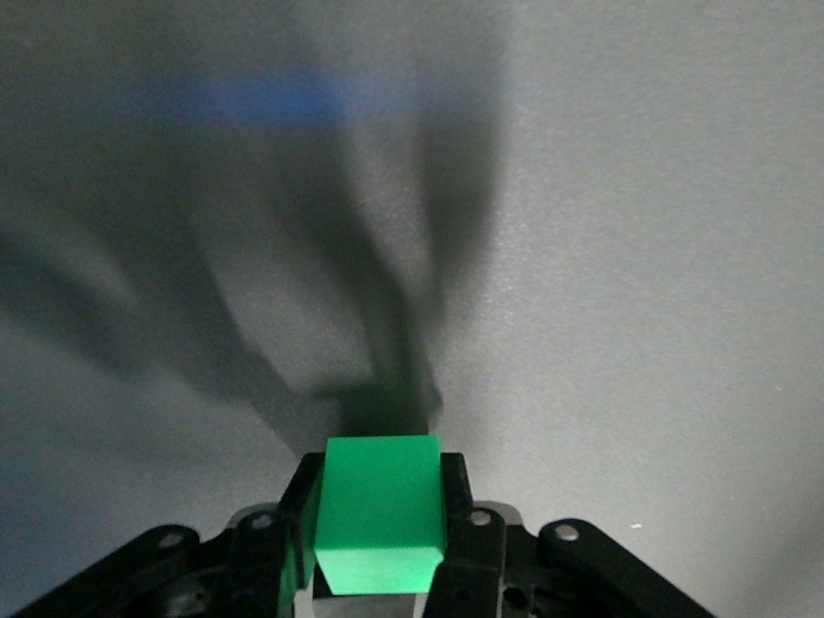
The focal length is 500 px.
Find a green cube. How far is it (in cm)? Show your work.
Location: (381, 527)
Opposite edges: (380, 437), (380, 592)
Apparent size = 592 - 437 = 155 px
Physical size ≈ 4.3 cm
Depth = focal length * physical size / apparent size = 500 * 4.3 / 155 = 13.9 cm
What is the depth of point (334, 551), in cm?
12.6
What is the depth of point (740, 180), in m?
0.12
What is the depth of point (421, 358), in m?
0.15
